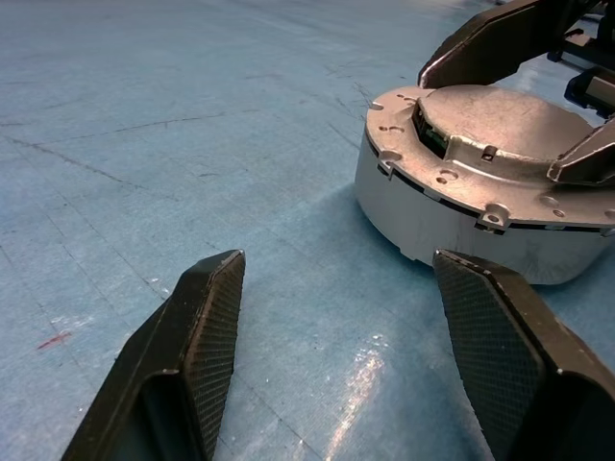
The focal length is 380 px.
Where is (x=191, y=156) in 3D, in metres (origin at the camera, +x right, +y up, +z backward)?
(-0.051, 0.036, -0.169)

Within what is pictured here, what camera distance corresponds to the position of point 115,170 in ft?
0.505

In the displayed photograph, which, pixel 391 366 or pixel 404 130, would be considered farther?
pixel 404 130

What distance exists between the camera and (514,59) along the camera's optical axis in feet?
0.511

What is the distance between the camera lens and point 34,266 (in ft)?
0.368

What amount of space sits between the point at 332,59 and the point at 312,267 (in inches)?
9.97

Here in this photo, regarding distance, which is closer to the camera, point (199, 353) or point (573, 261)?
point (199, 353)

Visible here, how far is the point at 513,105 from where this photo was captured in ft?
0.439

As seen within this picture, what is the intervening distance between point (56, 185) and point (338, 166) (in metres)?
0.117

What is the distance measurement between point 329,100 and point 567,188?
159 millimetres

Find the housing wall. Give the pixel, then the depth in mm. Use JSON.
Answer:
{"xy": [451, 226], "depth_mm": 115}

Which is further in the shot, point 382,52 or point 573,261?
point 382,52

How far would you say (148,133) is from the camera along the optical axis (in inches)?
7.12

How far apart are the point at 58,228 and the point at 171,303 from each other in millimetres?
75

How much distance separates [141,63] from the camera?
25.5 centimetres

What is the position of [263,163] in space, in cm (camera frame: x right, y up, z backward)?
(-1.9, 3.2, -17.2)

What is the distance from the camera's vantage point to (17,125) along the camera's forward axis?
0.173 metres

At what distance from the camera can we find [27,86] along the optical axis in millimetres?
208
